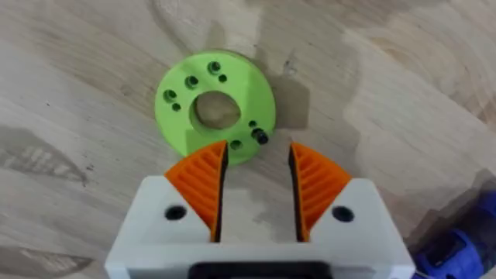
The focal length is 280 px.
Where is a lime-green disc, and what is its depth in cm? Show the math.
Location: (212, 70)
Opposite edges: (157, 94), (275, 116)
Span in pixels = sqrt((275 - 157)^2 + (116 - 94)^2) = 120 px
Physical span: about 8.8 cm
Distance = focal length * physical span / span in pixels = 280 * 8.8 / 120 = 20.5 cm
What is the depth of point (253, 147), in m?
0.227
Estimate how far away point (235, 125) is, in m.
0.220
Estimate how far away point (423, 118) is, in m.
0.231
